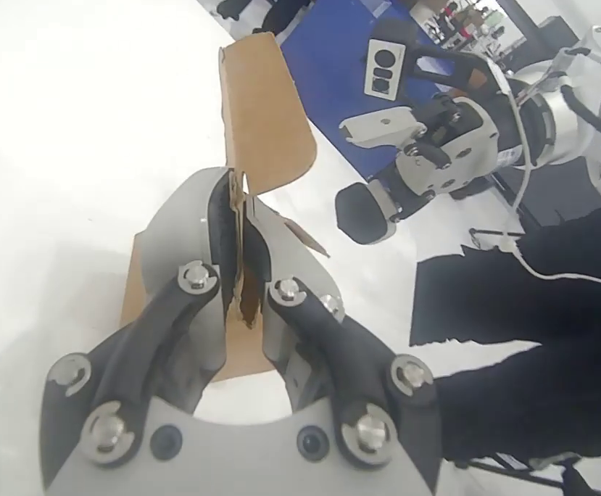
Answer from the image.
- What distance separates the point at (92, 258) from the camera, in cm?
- The point at (92, 258) has a depth from the camera of 22.6 cm.
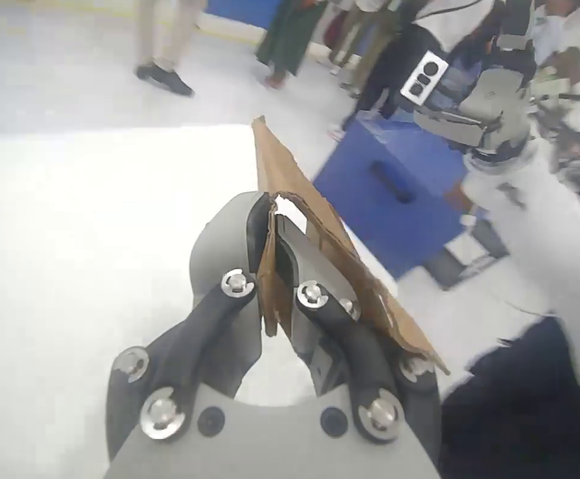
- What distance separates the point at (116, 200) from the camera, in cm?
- The point at (116, 200) has a depth from the camera of 47.1 cm.
